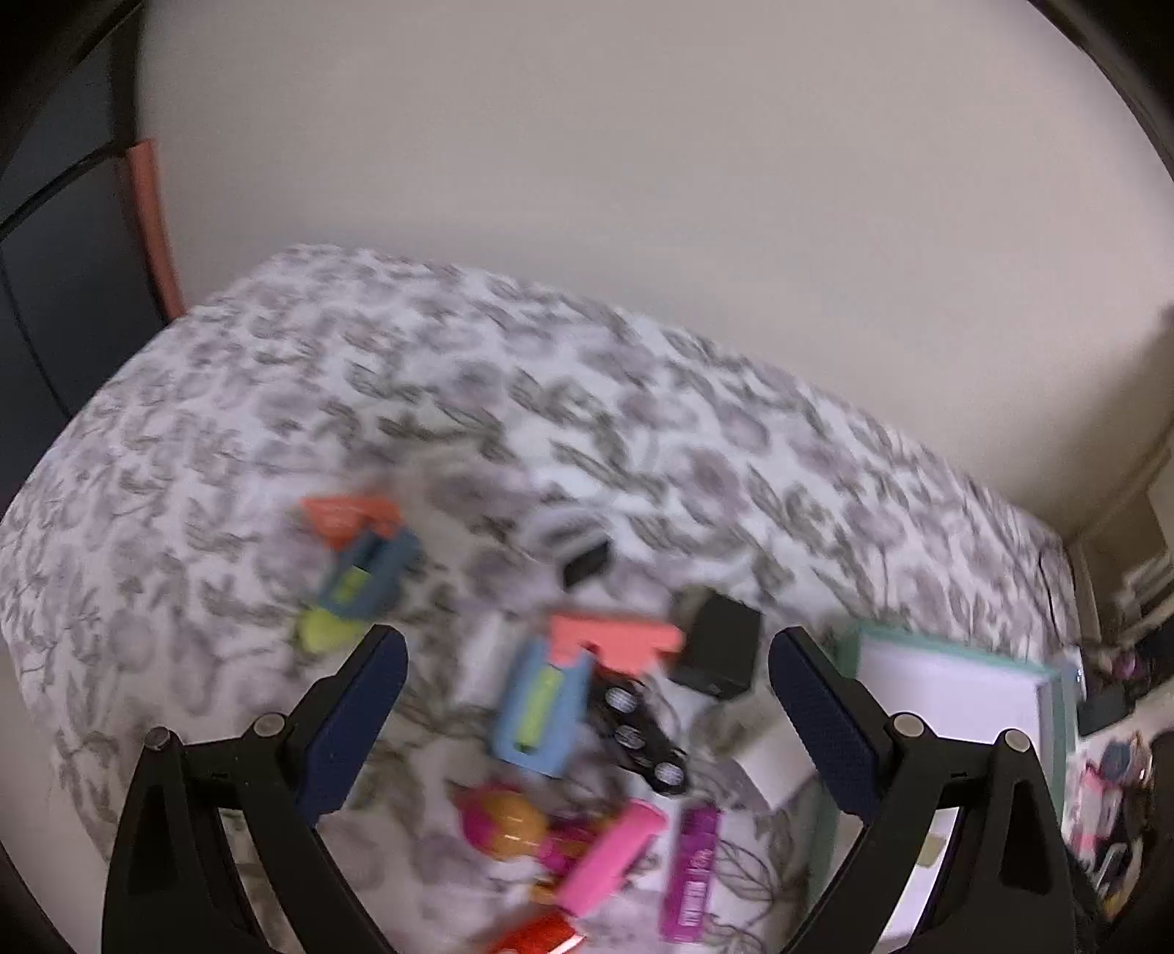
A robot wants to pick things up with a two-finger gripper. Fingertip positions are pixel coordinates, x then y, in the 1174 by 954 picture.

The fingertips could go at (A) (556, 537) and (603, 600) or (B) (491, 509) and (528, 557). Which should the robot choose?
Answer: A

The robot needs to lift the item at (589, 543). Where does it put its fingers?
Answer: [[550, 542], [612, 594]]

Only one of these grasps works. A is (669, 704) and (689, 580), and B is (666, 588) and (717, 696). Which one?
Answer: A

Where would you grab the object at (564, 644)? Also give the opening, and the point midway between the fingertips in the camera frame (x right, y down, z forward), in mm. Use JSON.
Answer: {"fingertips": [[649, 616], [672, 699]], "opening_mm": 49, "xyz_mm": [42, 85, 237]}

